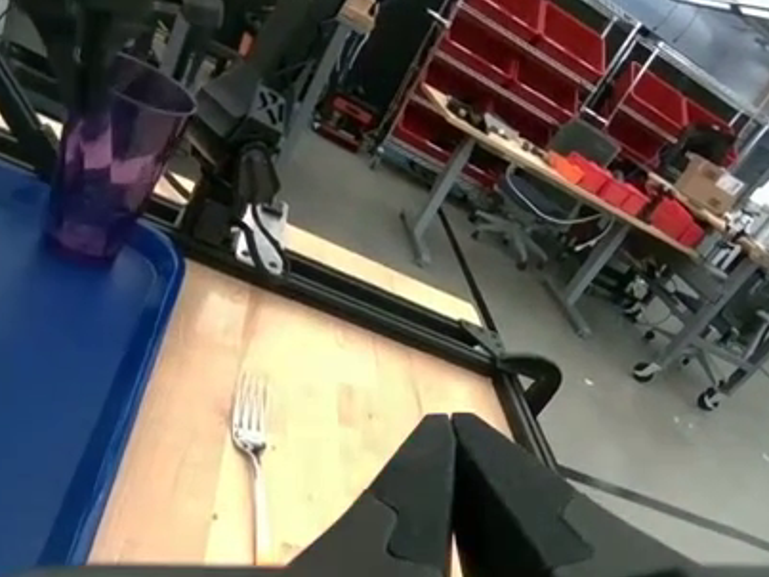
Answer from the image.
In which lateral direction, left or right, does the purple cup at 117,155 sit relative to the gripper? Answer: Left, that's it.
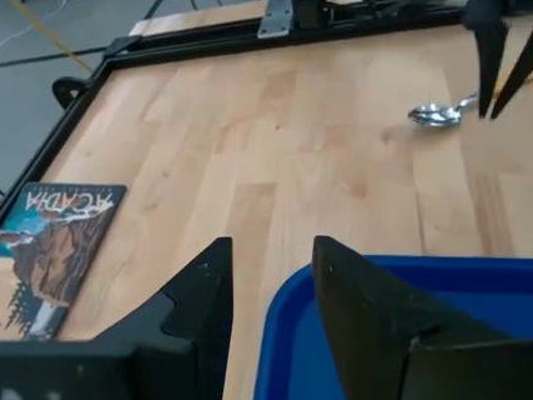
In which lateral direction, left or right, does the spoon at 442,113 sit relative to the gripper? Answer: Right, that's it.
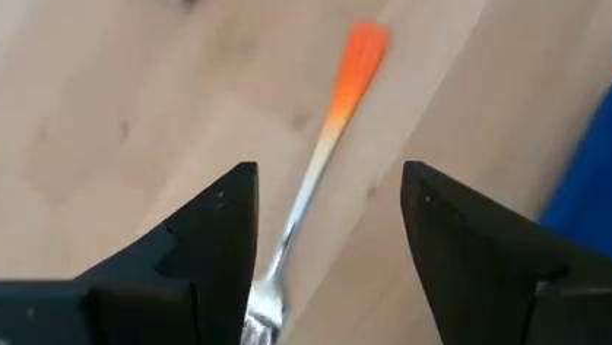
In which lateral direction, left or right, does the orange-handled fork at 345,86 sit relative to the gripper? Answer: Right, that's it.
